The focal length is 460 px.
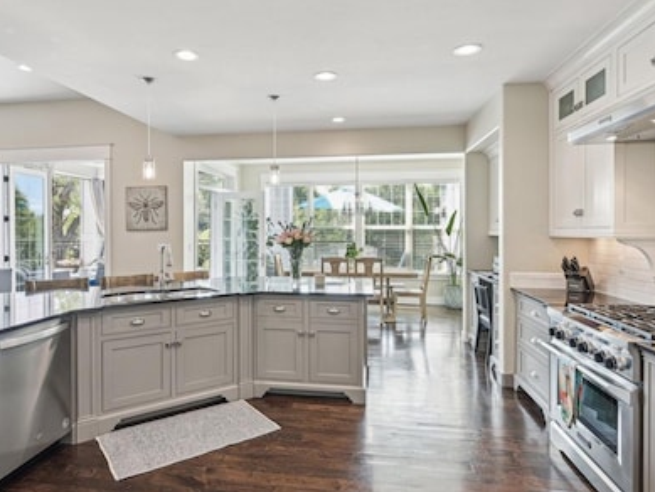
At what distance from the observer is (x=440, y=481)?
2669 mm

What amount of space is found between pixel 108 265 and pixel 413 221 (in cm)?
540

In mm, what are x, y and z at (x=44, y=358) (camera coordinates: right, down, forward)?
(-1722, 677, 2689)

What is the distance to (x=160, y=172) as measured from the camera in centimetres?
615

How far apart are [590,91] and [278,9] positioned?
2.32 metres

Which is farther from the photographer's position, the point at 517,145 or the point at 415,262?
the point at 415,262

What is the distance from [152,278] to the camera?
4.20 meters

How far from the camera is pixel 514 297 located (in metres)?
4.23

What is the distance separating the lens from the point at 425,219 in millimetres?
8789

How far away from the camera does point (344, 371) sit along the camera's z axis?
385 centimetres

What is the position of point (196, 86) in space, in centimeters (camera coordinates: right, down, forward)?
(-120, -145, 405)

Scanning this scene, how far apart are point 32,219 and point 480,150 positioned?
6.37m

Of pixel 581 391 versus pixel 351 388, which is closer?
pixel 581 391

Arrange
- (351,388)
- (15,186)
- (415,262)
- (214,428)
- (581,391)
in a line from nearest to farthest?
(581,391), (214,428), (351,388), (15,186), (415,262)

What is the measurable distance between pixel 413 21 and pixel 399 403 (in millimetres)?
2837

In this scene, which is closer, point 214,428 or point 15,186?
point 214,428

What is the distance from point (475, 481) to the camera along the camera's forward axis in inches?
106

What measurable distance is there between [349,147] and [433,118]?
1096mm

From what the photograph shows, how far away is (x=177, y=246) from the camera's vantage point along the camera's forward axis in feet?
20.2

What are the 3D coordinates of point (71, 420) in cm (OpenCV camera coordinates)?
(-170, 115, 295)

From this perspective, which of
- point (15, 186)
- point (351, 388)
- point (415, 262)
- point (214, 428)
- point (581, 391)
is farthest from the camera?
point (415, 262)

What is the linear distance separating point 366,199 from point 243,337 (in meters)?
5.47

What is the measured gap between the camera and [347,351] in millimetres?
3850
